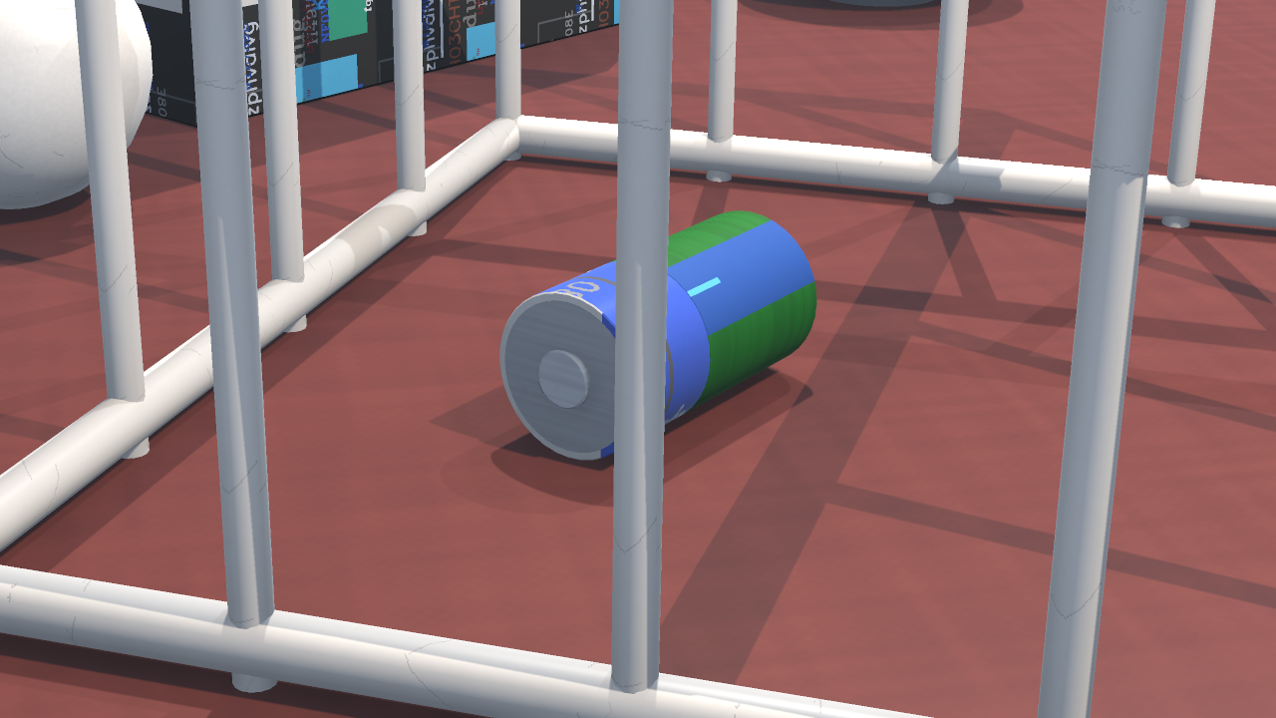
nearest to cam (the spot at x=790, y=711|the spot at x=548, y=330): The spot at x=790, y=711.
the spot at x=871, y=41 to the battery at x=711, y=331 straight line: 272 mm.
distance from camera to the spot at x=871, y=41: 574 mm.
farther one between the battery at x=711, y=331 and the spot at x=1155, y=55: The battery at x=711, y=331.
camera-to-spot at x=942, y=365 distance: 355 mm.
